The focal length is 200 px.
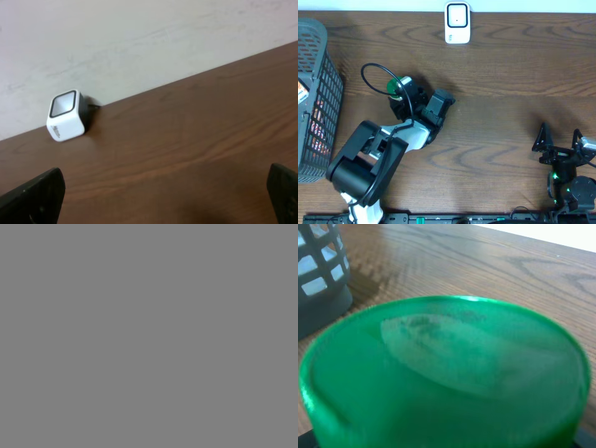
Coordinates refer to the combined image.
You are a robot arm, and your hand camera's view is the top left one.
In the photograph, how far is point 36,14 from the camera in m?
0.501

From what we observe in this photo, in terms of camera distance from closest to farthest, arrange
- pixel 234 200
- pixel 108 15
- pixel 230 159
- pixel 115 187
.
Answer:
pixel 234 200 < pixel 230 159 < pixel 115 187 < pixel 108 15

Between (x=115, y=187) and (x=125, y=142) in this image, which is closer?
(x=115, y=187)

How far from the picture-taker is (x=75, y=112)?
19.51 inches

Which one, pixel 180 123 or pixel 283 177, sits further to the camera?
pixel 180 123

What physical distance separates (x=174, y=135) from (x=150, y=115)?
0.110 metres

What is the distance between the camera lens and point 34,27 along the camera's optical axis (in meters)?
0.515

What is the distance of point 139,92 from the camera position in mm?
601

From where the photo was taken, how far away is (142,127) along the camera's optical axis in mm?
448

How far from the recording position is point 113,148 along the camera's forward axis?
1.383ft

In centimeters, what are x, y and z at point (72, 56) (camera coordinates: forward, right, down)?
(54.9, -20.3, -14.8)

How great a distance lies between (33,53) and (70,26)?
0.409ft

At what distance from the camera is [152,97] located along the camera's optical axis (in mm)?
551

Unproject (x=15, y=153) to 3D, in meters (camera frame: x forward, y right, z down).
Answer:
(0.565, -0.358, 0.111)

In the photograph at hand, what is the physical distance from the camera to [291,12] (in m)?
0.490

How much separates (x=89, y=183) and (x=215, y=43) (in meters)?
0.451

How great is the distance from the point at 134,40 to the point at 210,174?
388 millimetres
